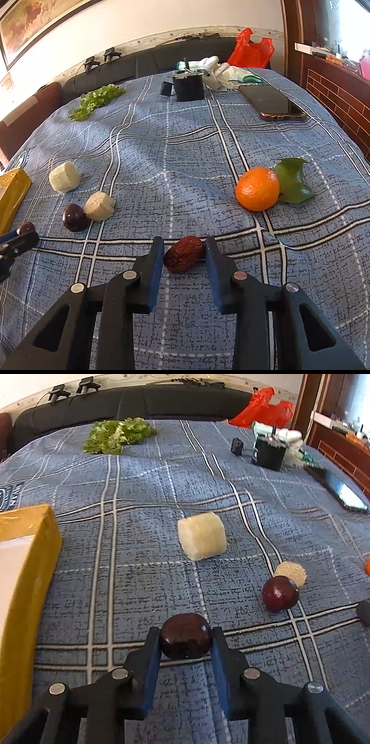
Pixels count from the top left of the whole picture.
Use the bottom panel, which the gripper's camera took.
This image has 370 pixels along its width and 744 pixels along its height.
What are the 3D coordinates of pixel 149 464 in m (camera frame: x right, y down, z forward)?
(-0.049, -0.130, 0.268)

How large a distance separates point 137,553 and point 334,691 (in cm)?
20.2

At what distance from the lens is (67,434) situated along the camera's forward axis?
42.6 centimetres

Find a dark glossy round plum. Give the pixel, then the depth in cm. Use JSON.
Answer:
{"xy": [186, 636], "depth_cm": 10.4}

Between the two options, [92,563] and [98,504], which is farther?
[98,504]

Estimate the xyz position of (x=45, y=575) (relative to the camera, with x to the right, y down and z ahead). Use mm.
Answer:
(-111, 11, 142)

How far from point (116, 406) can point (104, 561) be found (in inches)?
52.77

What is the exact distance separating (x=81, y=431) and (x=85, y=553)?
0.466m

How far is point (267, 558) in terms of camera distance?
0.189 meters

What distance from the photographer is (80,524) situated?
0.672 ft

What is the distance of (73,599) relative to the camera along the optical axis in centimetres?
14.7

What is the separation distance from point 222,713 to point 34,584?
6.11 inches

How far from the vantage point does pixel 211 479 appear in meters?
0.243

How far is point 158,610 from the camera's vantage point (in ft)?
0.488

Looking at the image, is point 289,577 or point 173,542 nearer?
point 289,577

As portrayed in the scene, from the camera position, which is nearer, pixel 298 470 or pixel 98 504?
pixel 98 504

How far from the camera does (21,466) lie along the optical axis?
318 millimetres

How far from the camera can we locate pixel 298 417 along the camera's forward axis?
1.159 meters
